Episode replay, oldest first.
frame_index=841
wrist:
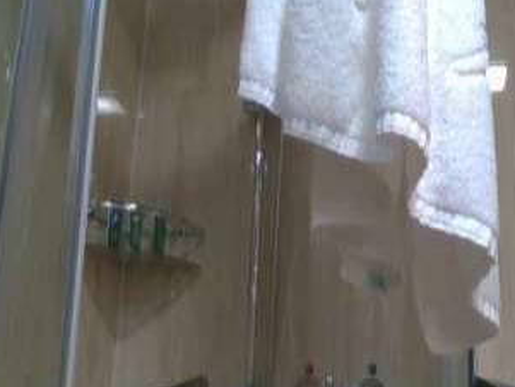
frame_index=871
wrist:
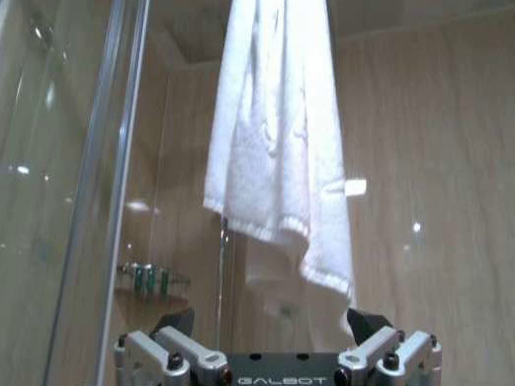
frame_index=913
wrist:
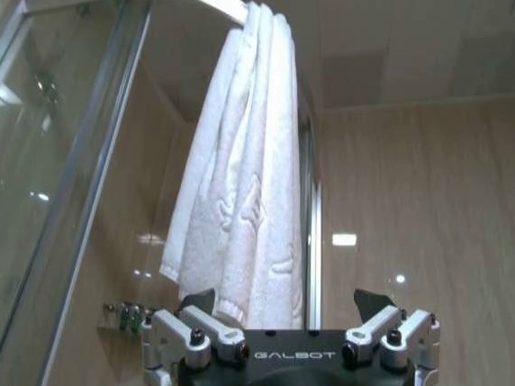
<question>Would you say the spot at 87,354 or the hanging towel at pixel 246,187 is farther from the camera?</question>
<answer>The spot at 87,354.</answer>
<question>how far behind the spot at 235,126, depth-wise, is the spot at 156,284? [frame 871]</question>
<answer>71 cm.</answer>
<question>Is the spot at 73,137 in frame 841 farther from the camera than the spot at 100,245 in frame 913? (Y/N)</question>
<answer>N.</answer>
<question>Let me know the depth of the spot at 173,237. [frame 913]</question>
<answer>62 cm.</answer>
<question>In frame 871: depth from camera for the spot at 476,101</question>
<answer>137 cm.</answer>
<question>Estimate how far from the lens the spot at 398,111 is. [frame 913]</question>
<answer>152 cm.</answer>
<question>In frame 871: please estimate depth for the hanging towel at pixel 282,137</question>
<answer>58 cm.</answer>
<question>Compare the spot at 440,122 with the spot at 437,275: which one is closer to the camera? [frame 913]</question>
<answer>The spot at 437,275.</answer>
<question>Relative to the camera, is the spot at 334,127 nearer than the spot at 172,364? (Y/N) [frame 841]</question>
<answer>Y.</answer>
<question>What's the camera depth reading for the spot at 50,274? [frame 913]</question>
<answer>57 cm.</answer>
